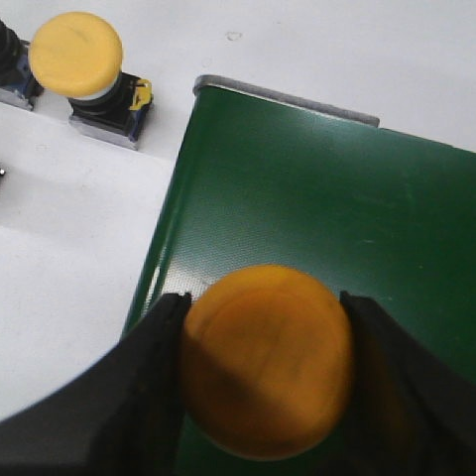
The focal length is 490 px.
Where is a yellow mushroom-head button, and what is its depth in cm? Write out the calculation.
Position in the image: (266, 362)
Endpoints: (179, 362), (352, 362)
Size in the image = 352 - 179 = 173 px
Real size: about 3.7 cm
Distance = focal length * real size / size in the image = 490 * 3.7 / 173 = 10.5 cm
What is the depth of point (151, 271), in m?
0.19
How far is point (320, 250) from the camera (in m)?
0.20
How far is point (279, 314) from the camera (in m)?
0.11
